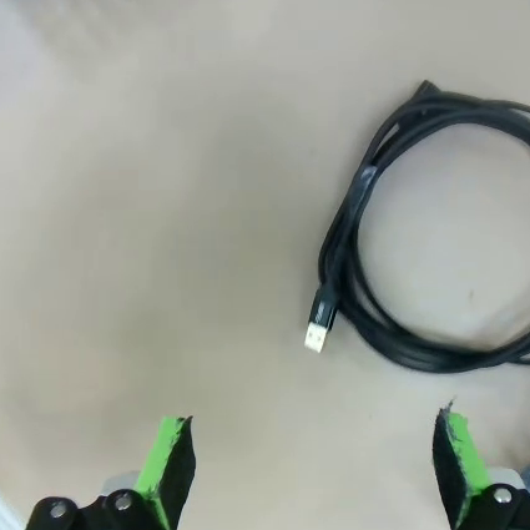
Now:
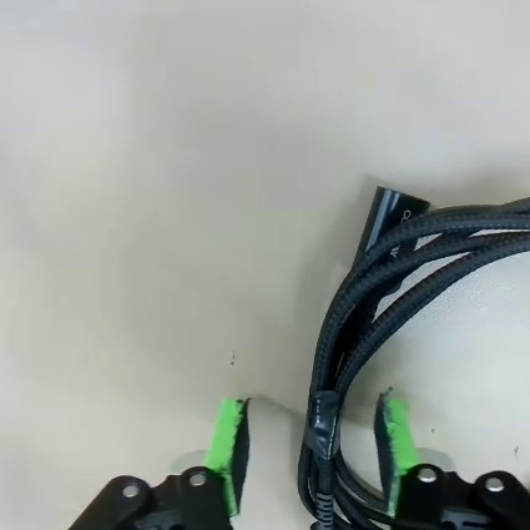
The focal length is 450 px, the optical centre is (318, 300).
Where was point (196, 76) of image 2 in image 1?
[350, 9]
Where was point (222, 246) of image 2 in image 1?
[333, 88]
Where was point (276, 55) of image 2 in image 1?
[391, 14]
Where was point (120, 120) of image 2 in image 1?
[304, 13]
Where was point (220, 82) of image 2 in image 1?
[360, 16]
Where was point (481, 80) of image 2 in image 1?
[487, 57]
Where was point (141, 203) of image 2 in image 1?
[298, 53]
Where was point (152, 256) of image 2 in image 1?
[293, 80]
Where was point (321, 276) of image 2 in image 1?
[380, 120]
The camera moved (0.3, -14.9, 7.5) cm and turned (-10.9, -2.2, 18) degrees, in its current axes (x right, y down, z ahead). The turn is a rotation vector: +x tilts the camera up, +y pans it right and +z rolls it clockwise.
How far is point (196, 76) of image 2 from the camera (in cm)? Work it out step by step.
Same point in image 1: (350, 9)
Lens distortion: too large to triangulate
Depth by eye ≈ 12.4 cm
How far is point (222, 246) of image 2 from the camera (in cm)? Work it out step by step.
Same point in image 1: (333, 88)
Lens distortion: too large to triangulate
Depth by eye ≈ 14.3 cm
